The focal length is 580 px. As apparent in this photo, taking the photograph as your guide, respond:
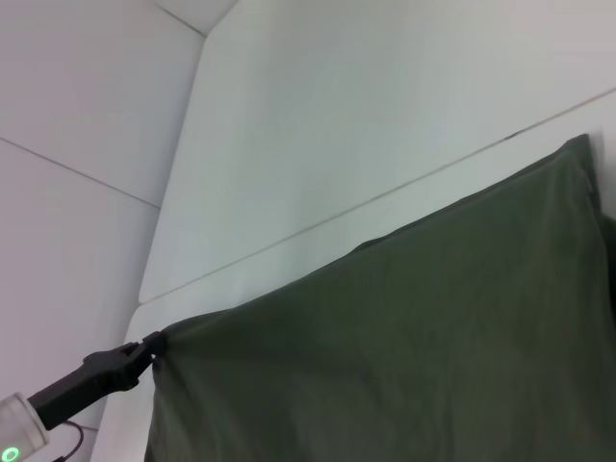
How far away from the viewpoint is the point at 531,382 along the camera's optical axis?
348 millimetres

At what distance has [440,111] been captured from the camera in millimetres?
521

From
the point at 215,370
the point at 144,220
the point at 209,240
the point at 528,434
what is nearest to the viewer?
the point at 528,434

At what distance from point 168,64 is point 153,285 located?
0.459m

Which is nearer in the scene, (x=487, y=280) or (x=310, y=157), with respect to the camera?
(x=487, y=280)

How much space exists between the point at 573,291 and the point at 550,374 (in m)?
0.051

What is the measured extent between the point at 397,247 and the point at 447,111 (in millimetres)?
130

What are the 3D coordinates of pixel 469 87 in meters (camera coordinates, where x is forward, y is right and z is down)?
(0.504, 0.133, -0.125)

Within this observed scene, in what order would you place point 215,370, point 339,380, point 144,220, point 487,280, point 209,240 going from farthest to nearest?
point 144,220 → point 209,240 → point 215,370 → point 339,380 → point 487,280

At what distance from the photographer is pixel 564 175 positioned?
1.192 feet

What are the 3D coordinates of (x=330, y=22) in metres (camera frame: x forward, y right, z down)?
(0.777, 0.022, -0.278)

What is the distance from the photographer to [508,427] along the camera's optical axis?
0.350 metres

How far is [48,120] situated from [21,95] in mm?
55

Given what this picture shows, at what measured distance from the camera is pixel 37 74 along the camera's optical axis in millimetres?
984

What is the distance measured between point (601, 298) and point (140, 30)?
3.367ft

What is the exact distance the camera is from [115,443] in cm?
83.3

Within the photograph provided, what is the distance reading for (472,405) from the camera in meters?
0.375

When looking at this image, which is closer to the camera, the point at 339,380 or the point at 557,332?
the point at 557,332

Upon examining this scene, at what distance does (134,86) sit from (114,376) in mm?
645

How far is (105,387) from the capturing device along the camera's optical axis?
0.619 metres

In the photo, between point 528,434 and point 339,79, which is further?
point 339,79

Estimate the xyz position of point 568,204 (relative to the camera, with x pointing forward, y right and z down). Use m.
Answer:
(0.359, 0.155, -0.017)

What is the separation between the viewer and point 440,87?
0.535 m
